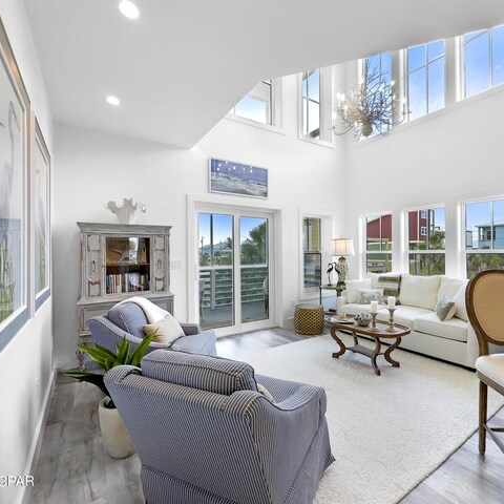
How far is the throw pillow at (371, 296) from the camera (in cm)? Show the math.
Edges: (357, 296), (382, 296)
True span: about 38.7 cm
Span in the image = 382 - 357 = 25 px
Focal length: about 310 px
Depth = focal length * true span / span in the image = 310 * 38.7 / 25 = 479.9 cm
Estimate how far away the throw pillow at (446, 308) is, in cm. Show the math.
Edges: (444, 297), (444, 321)
True span: about 28.9 cm
Span in the image = 321 - 297 = 24 px
Depth = focal length * true span / span in the image = 310 * 28.9 / 24 = 373.3 cm
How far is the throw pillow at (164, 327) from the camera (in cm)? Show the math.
Edges: (145, 335), (176, 319)
True span: about 31.7 cm
Span in the image = sqrt((176 - 145)^2 + (335 - 319)^2) = 35 px
Depth = focal length * true span / span in the image = 310 * 31.7 / 35 = 280.8 cm
